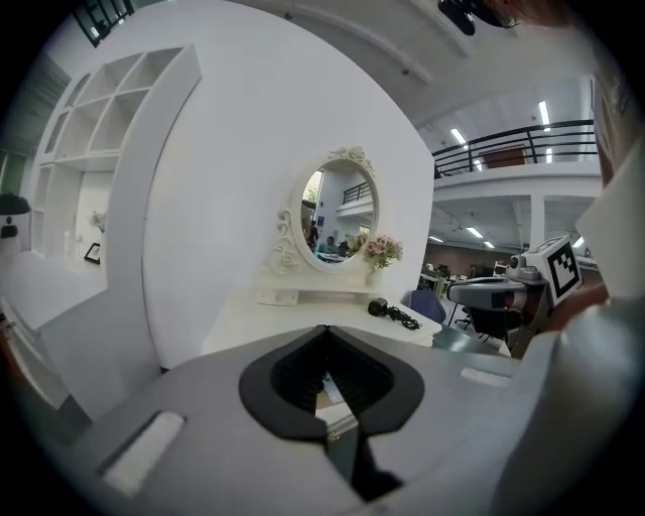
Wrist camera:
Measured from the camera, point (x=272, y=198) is 25.7 inches away.
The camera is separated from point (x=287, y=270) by 28.0 inches.
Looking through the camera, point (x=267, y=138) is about 23.3 inches away.
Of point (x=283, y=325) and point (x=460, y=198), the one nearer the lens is point (x=283, y=325).
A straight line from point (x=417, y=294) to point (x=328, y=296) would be 31.6 inches long.
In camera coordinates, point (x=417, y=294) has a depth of 42.9 inches.
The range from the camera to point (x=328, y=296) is 30.5 inches.
